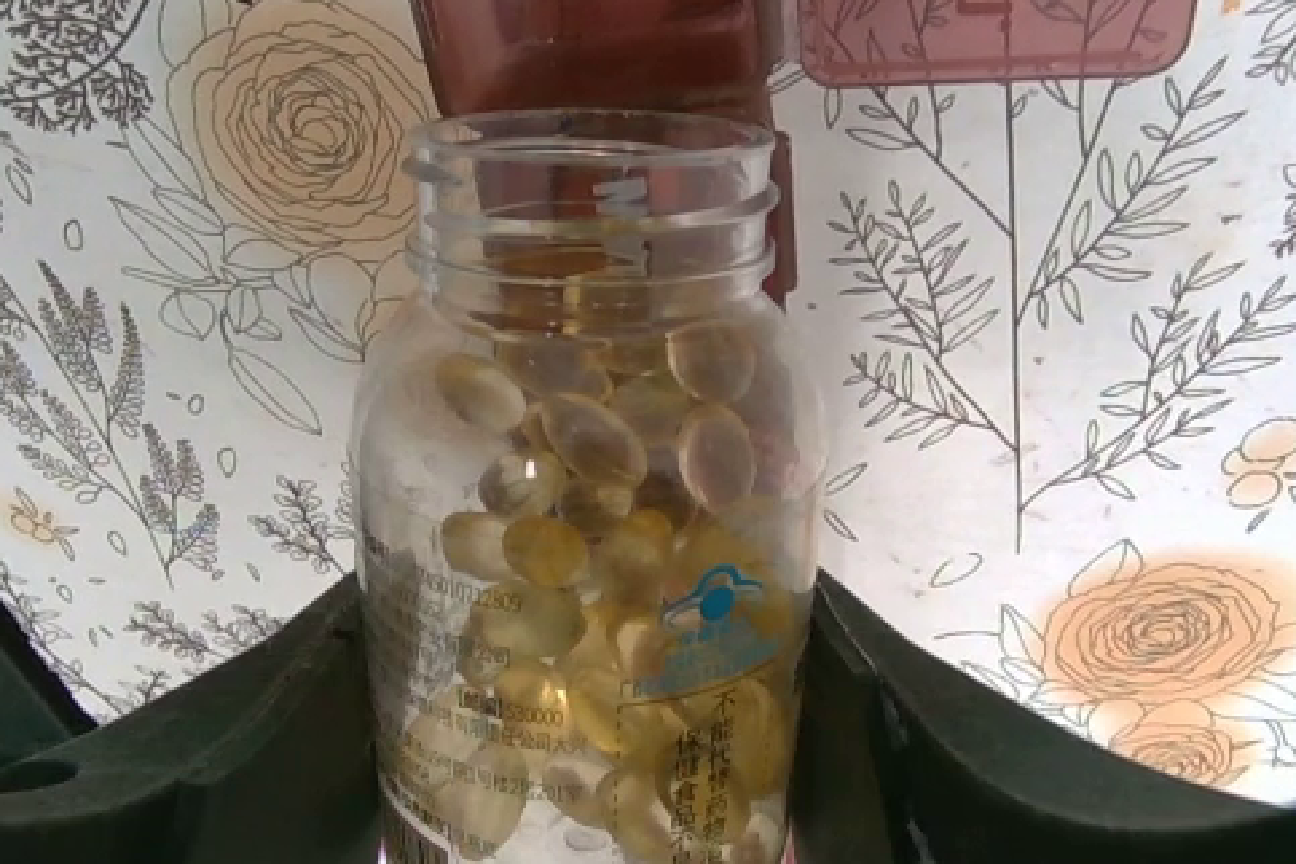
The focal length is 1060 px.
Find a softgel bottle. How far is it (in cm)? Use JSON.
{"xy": [586, 449], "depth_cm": 9.7}
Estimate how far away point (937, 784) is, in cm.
7.4
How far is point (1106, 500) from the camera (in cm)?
17.7
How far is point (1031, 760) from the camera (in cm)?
7.7
